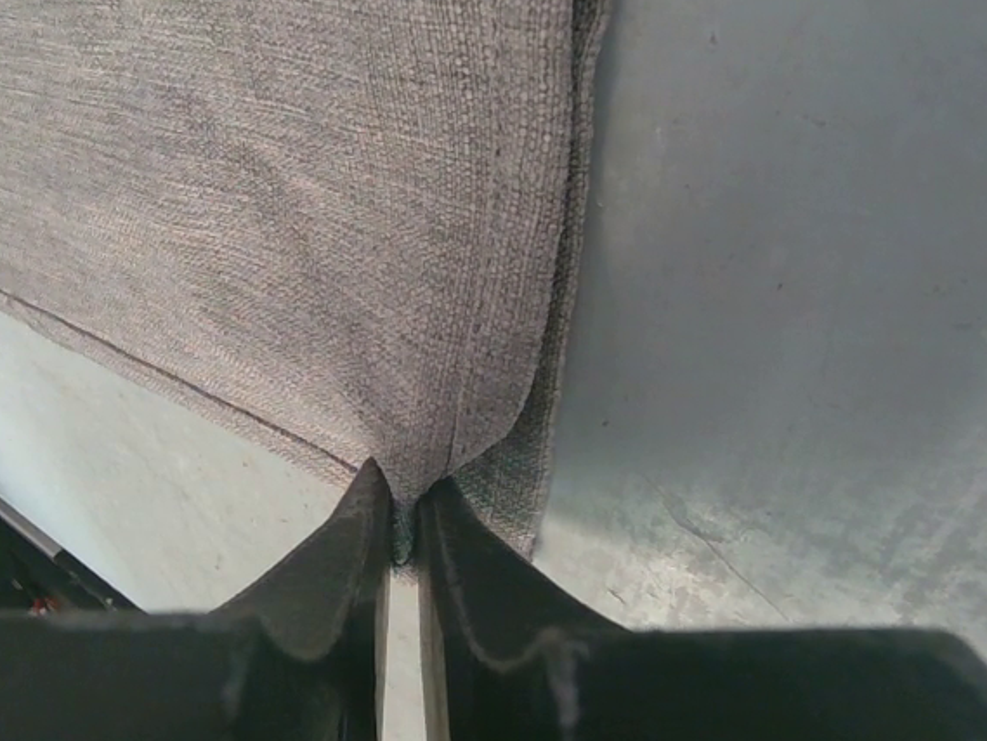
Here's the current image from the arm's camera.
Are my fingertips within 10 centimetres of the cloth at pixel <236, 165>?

Yes

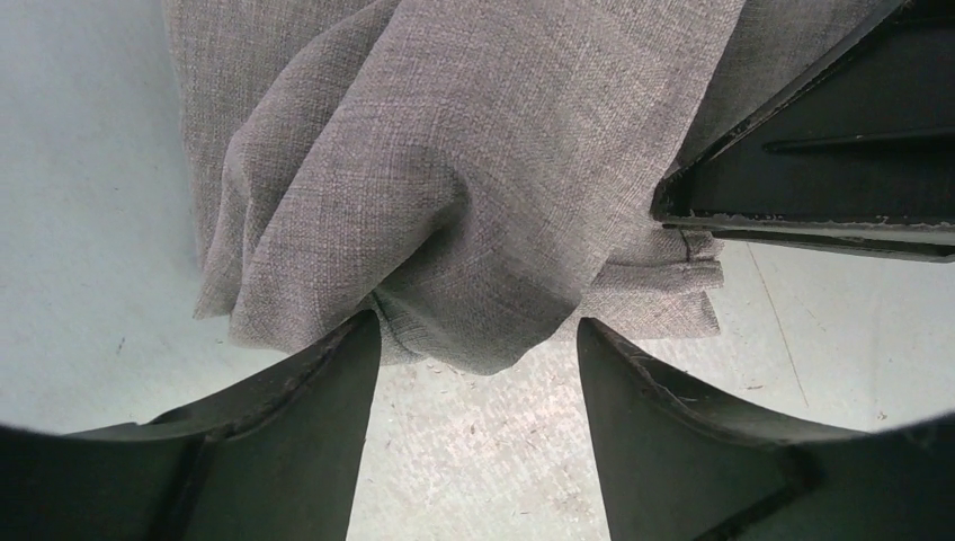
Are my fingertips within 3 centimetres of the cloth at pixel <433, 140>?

No

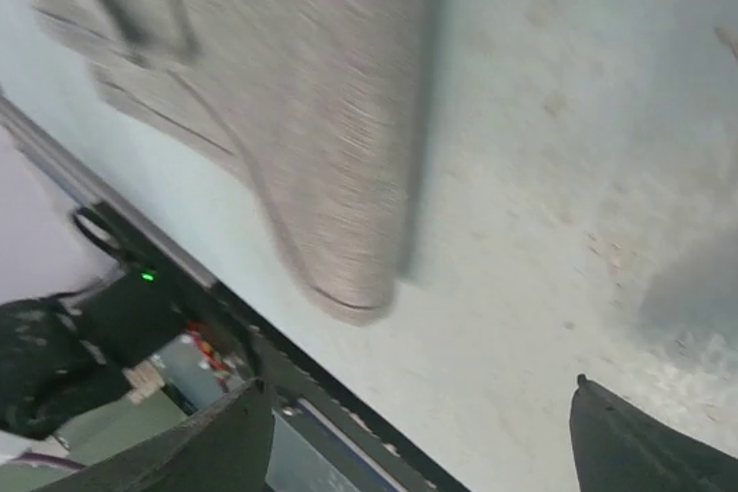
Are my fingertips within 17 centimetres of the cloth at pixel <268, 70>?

Yes

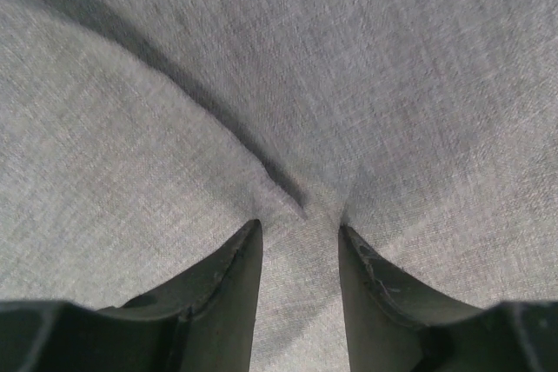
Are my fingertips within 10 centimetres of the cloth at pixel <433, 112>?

Yes

